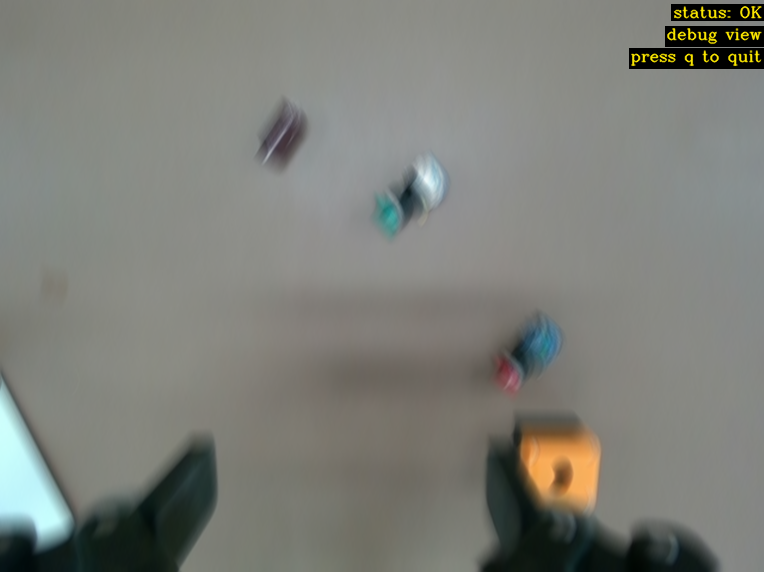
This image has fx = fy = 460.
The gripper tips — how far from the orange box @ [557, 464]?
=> About 408 millimeters.
